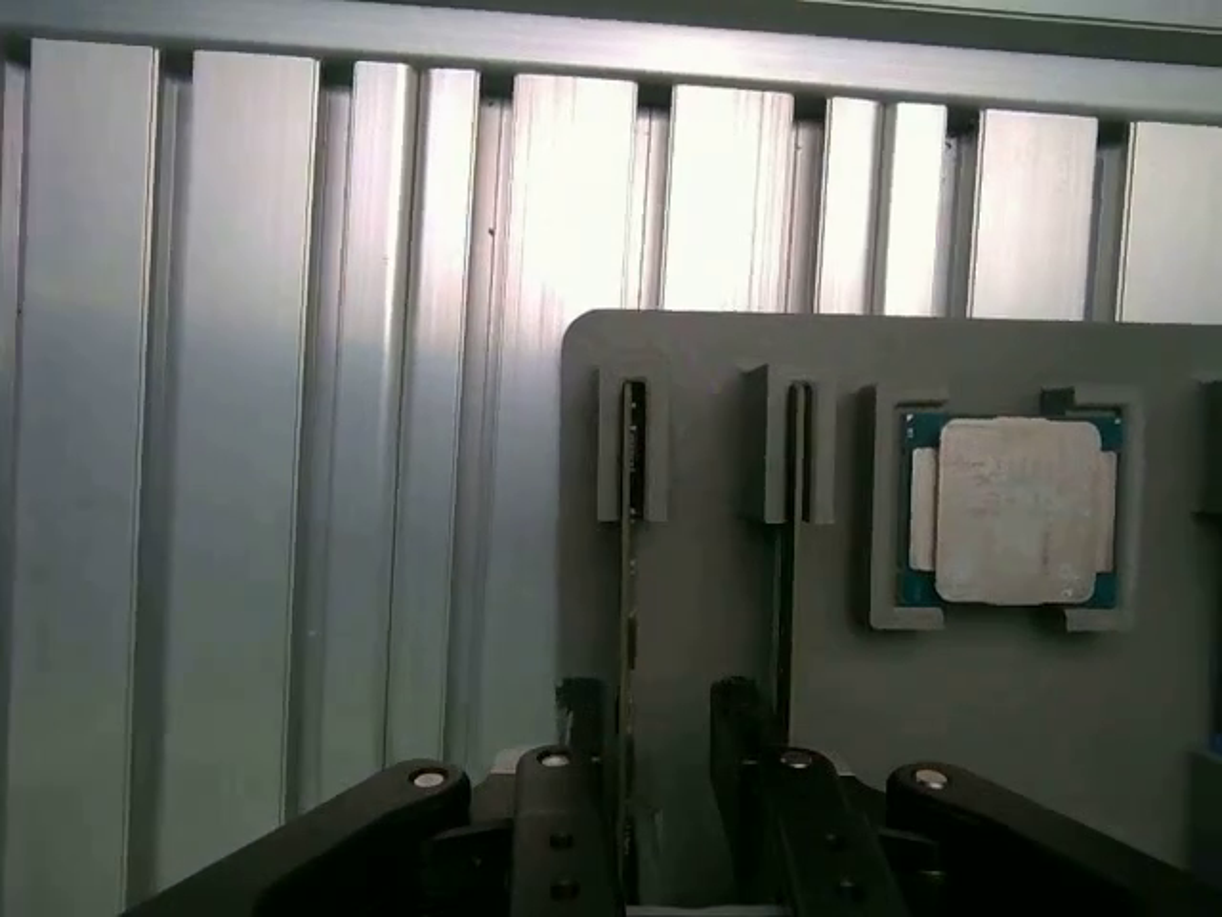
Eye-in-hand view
The camera's distance to the grey holder tray @ (1079, 707) comes out to 19 cm.
The breadth of the square silver processor @ (1024, 497) is about 4 cm.
The straight-line distance between the grey holder tray @ (1079, 707) and the square silver processor @ (1024, 497) is 6 cm.
